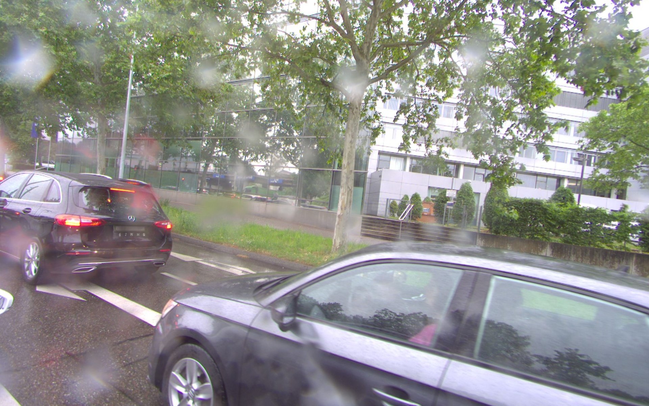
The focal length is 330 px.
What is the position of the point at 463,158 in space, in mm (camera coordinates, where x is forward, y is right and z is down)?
(44404, 18295, -6881)

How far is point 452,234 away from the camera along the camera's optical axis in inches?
704

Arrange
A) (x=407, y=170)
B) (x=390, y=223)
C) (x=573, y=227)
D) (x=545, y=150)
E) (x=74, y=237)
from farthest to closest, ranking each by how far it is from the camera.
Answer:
(x=407, y=170), (x=390, y=223), (x=573, y=227), (x=545, y=150), (x=74, y=237)

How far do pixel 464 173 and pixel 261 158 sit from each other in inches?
1193

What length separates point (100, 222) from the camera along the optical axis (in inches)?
183

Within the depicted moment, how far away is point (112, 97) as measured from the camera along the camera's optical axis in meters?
16.1

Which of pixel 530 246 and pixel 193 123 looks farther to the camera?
pixel 193 123

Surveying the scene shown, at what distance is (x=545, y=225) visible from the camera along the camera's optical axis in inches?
588

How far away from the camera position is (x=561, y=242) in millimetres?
14851

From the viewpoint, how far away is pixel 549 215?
49.1ft

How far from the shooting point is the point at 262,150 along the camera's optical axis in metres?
33.7

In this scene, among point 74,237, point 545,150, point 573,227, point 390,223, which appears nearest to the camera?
point 74,237

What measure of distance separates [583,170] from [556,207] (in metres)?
39.9

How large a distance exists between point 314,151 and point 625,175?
23.5 metres

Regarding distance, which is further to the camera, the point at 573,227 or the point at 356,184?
the point at 573,227

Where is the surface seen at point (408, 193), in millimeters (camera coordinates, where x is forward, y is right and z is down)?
(37859, 9358, -2069)

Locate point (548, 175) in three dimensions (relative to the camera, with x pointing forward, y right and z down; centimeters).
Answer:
(4563, 3038, -486)

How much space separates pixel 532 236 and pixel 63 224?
17.1 metres

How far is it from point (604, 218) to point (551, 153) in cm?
804

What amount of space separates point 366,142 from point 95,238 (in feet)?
34.0

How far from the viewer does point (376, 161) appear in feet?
143

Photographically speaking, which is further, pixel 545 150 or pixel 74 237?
pixel 545 150

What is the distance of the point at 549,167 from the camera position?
45.3 metres
